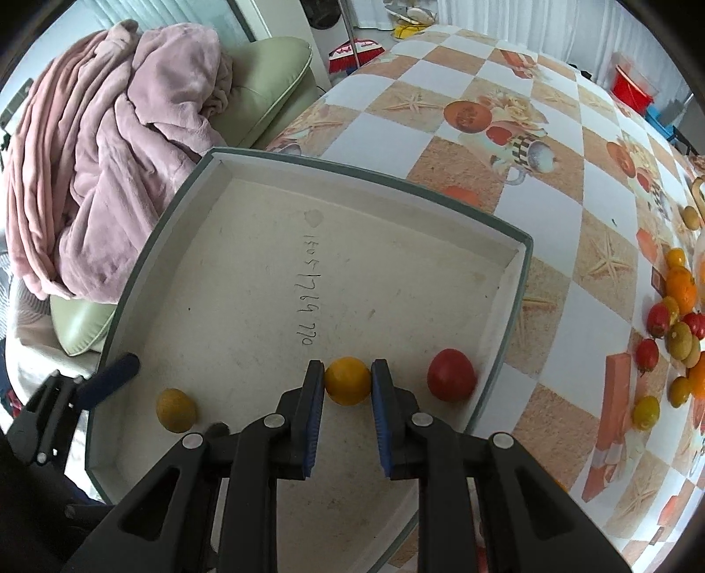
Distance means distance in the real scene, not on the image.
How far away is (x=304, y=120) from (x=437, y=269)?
0.566ft

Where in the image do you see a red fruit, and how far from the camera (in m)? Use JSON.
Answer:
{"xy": [450, 375], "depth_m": 0.106}

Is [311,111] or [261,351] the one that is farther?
[311,111]

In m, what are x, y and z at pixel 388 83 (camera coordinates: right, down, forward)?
(0.041, -0.206, 0.194)

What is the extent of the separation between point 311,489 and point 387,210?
0.510 ft

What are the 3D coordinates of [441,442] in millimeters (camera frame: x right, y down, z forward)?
(28, 41, 67)

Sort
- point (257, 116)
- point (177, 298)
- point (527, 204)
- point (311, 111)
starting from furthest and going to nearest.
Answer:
point (257, 116)
point (311, 111)
point (177, 298)
point (527, 204)

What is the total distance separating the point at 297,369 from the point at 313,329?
22 millimetres

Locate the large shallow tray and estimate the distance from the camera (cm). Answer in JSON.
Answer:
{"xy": [366, 176], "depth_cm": 12.6}

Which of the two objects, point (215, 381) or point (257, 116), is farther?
point (257, 116)

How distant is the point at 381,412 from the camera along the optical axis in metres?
0.086

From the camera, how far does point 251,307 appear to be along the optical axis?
0.150 m

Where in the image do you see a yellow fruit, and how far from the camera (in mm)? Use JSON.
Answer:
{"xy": [347, 380], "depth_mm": 115}

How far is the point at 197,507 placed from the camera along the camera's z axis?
46 mm

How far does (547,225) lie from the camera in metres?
0.133

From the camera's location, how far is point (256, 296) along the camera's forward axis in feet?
0.494

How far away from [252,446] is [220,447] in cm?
1.4

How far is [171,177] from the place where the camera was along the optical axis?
0.338 m

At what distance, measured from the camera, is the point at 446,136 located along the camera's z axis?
0.168 m

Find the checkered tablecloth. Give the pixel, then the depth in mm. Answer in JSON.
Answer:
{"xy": [569, 212], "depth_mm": 131}

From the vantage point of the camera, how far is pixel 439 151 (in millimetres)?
165
